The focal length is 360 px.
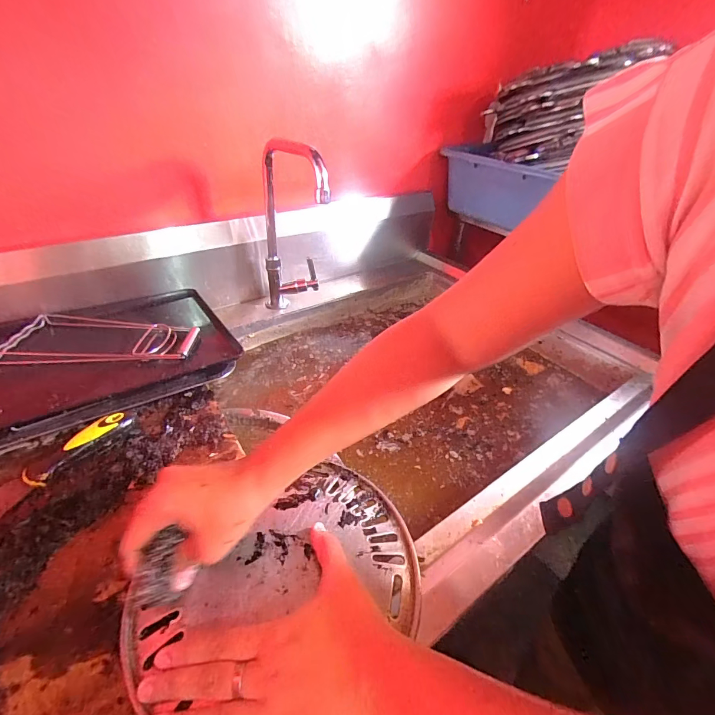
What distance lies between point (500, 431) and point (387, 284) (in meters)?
0.461

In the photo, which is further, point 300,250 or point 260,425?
point 300,250

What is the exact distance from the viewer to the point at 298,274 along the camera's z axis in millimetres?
821

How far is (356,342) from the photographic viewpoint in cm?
79.2

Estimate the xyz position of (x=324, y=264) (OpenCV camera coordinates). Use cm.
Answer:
(-7.9, -22.0, 86.3)

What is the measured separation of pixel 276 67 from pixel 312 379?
0.589 meters

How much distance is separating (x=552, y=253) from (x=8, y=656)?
1.575 ft

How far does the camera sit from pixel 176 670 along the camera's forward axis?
246 mm

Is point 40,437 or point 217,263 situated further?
point 217,263

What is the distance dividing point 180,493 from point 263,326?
50.9 cm

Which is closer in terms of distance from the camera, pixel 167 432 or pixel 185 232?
pixel 167 432

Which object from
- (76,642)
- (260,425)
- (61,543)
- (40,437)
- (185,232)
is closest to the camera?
(76,642)

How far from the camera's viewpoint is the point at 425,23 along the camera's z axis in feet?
3.021

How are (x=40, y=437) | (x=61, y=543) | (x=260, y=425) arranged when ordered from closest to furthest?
1. (x=61, y=543)
2. (x=40, y=437)
3. (x=260, y=425)

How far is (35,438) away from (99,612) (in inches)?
9.48

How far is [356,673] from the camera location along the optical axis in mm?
227

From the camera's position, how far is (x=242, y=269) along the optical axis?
75.9 centimetres

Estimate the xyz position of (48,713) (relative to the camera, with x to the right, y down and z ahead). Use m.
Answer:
(-0.206, 0.238, 0.240)

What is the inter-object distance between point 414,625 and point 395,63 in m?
1.065

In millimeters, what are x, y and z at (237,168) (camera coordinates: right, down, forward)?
(-242, -380, 729)

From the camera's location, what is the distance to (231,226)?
0.712 meters

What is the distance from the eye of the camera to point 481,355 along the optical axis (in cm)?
29.3

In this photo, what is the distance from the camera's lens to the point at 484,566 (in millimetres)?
354
